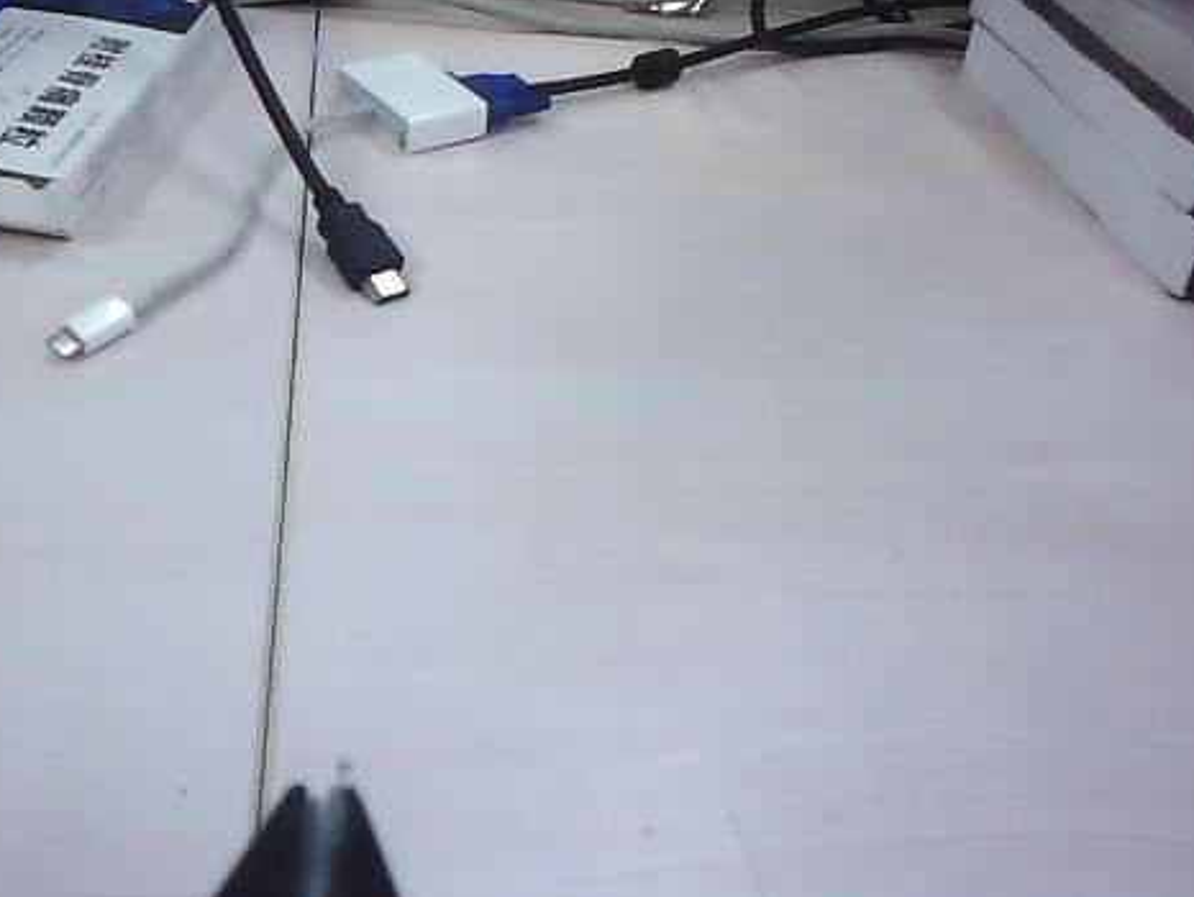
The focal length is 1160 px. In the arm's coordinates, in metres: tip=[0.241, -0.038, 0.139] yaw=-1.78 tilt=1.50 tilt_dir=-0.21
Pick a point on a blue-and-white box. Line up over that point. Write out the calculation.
Blue-and-white box: pixel (3, 90)
Going straight down, the gripper lands: below the image
Error right in the image ≈ -0.148 m
Error up in the image ≈ 0.352 m
Image right, in the arm's axes = (cos(yaw), sin(yaw)) = (cos(-1.78), sin(-1.78)) = (-0.208, -0.978)
Image up, in the arm's axes = (-sin(yaw), cos(yaw)) = (0.978, -0.208)
Move = error right × image right + error up × image up = -0.148 × (-0.208, -0.978) + 0.352 × (0.978, -0.208) = (0.375, 0.072) m
Goal = tip + move = (0.241, -0.038) + (0.375, 0.072) = (0.616, 0.034) m
Length of the move = √(0.375² + 0.072²) = 0.382 m
Already lined up (within 0.02 m)? 0.382 ≥ 0.02, so no
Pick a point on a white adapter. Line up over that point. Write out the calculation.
White adapter: pixel (418, 101)
Going straight down, the gripper lands: below the image
Error right in the image ≈ 0.004 m
Error up in the image ≈ 0.397 m
Image right, in the arm's axes = (cos(yaw), sin(yaw)) = (cos(-1.78), sin(-1.78)) = (-0.208, -0.978)
Image up, in the arm's axes = (-sin(yaw), cos(yaw)) = (0.978, -0.208)
Move = error right × image right + error up × image up = 0.004 × (-0.208, -0.978) + 0.397 × (0.978, -0.208) = (0.387, -0.086) m
Goal = tip + move = (0.241, -0.038) + (0.387, -0.086) = (0.628, -0.124) m
Length of the move = √(0.387² + (-0.086)²) = 0.396 m
Already lined up (within 0.02 m)? 0.396 ≥ 0.02, so no
